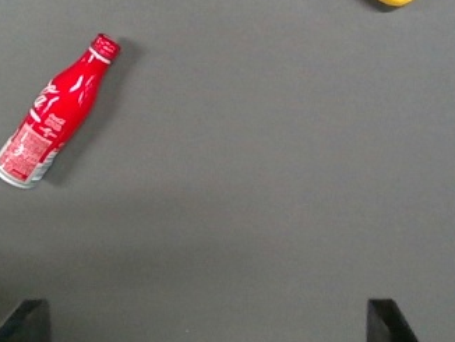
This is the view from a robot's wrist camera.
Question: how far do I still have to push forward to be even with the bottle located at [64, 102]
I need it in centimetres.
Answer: 40.9 centimetres

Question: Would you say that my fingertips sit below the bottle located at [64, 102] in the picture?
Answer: Yes

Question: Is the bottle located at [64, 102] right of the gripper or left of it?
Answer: Left

